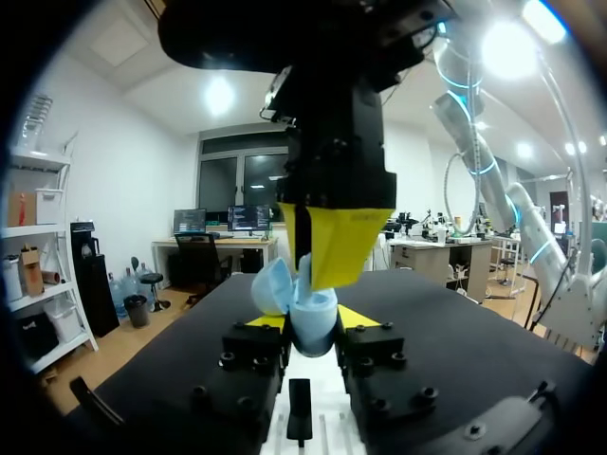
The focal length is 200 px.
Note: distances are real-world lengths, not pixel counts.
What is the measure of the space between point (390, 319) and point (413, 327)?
53 mm

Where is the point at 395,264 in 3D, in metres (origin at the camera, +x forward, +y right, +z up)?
(1.744, 0.784, -0.312)

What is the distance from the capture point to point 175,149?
2328 mm

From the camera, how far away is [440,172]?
2.62 m

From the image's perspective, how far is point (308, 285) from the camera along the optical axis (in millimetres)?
96

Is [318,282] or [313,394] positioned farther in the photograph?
[313,394]

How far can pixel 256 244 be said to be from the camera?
2.03 m

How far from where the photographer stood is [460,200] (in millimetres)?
2707

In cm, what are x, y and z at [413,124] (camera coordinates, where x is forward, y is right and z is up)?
(258.0, 161.7, 172.4)

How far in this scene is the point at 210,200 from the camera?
2906 mm

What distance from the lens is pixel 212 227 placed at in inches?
105.15

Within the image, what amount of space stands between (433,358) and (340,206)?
287 mm

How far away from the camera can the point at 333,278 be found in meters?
0.08

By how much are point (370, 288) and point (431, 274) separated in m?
1.25

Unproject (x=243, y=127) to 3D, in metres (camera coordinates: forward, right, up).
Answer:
(2.730, -1.100, 1.659)

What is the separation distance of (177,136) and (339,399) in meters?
3.44

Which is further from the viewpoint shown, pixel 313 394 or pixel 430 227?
pixel 430 227

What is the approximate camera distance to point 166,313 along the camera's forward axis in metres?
1.51

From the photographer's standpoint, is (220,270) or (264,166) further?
(264,166)

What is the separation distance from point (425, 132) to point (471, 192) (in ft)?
4.53

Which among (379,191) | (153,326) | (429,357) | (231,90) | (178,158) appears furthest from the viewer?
(178,158)

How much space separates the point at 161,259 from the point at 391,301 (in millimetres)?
2762

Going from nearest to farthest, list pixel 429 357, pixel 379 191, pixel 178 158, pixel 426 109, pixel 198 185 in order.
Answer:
pixel 379 191 → pixel 429 357 → pixel 426 109 → pixel 178 158 → pixel 198 185
